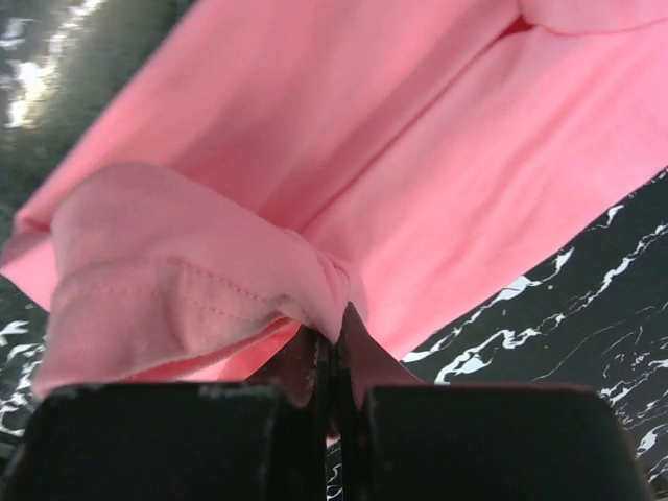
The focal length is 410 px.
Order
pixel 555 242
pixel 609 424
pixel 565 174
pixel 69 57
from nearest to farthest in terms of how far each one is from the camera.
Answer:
pixel 609 424
pixel 69 57
pixel 565 174
pixel 555 242

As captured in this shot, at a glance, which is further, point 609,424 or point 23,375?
point 23,375

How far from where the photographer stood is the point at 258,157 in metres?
0.162

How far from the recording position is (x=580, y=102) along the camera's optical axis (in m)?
0.166

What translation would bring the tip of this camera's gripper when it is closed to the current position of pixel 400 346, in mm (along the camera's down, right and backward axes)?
(31, 36, -78)

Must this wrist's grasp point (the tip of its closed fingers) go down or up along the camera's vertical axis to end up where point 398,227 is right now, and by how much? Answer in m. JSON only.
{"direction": "up", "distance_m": 0.032}

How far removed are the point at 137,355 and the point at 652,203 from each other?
0.248m

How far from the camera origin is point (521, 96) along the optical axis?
16.0 centimetres

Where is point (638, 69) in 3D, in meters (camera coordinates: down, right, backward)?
(-0.075, 0.121, -0.163)

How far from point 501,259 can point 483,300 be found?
0.085 feet

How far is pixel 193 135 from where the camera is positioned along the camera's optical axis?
156 millimetres

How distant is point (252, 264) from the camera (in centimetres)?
11.4

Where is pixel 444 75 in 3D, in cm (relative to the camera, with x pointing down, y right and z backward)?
(-6.7, 4.0, -15.3)

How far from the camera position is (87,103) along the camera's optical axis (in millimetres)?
151

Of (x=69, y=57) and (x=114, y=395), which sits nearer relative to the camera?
(x=114, y=395)

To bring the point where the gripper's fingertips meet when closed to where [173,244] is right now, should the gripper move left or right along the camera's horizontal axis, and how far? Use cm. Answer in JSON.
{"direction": "left", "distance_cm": 4.4}

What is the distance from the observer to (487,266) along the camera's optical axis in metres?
0.206

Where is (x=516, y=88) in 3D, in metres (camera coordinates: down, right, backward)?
(-0.065, 0.070, -0.158)

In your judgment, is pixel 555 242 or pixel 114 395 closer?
pixel 114 395

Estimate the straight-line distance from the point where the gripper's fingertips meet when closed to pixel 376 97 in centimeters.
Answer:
8.1

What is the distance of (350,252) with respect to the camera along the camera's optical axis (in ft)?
0.609

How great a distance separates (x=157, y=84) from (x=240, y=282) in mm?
86

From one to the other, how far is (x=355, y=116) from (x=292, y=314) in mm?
86

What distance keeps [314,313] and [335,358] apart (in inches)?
0.87

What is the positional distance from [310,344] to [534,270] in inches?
6.74

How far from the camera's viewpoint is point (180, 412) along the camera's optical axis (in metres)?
0.033

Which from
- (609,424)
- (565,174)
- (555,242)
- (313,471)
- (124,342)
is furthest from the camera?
(555,242)
